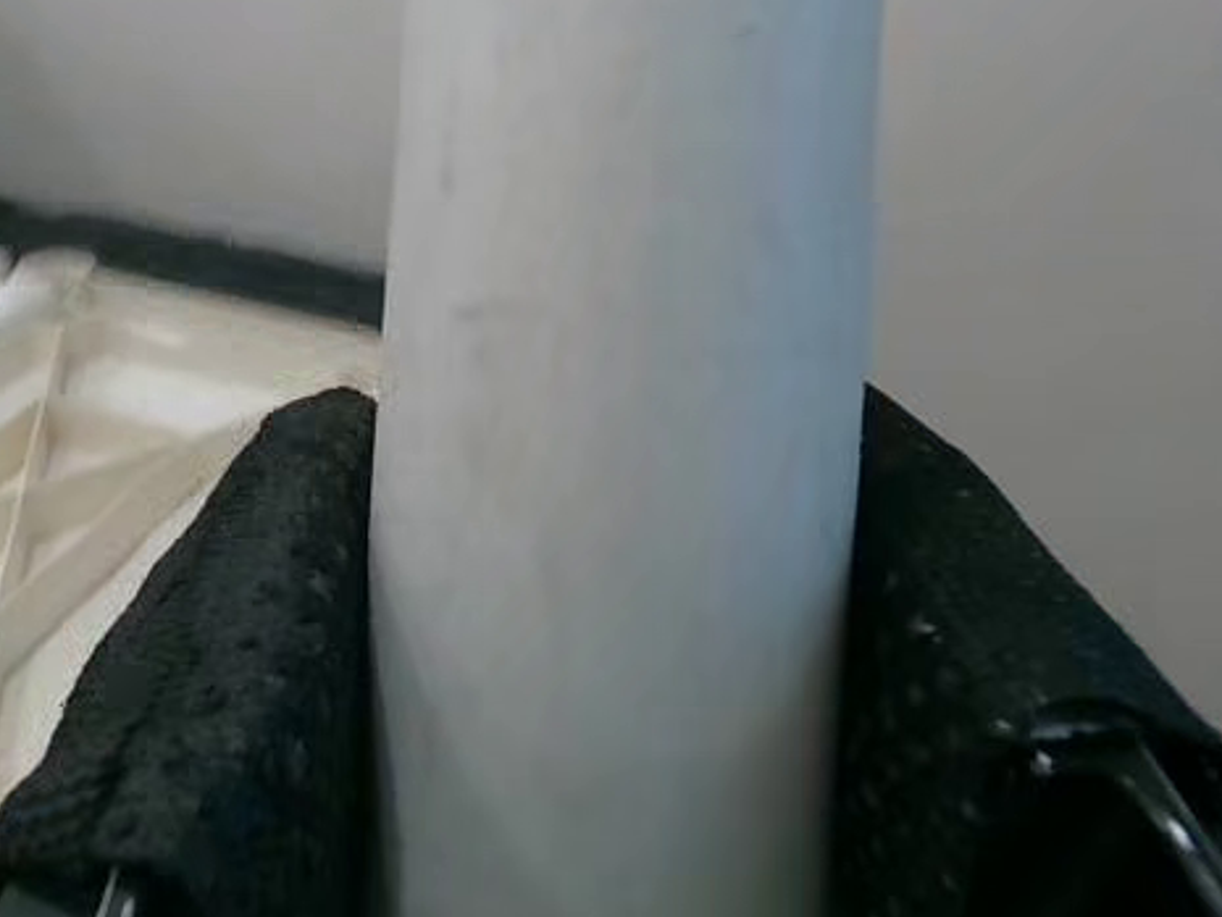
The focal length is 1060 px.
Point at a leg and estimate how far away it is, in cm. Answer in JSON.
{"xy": [629, 332], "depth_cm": 6.2}
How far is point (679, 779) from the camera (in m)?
0.063
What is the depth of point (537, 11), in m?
0.063
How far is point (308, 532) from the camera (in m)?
0.068
